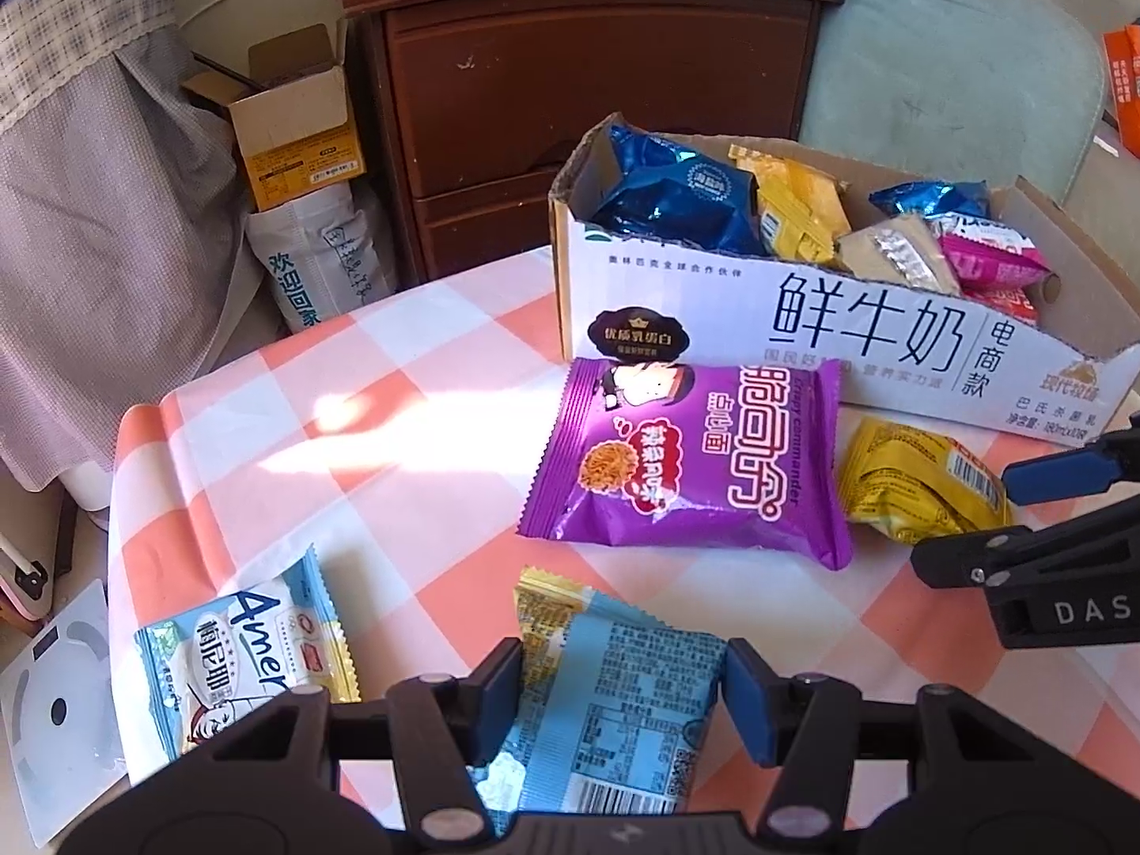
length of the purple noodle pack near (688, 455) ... 4.1 inches
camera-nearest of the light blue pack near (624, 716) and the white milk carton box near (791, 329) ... The light blue pack
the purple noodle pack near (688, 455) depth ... 7.7 inches
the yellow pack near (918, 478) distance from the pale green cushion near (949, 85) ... 17.9 inches
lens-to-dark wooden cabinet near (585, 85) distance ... 16.9 inches
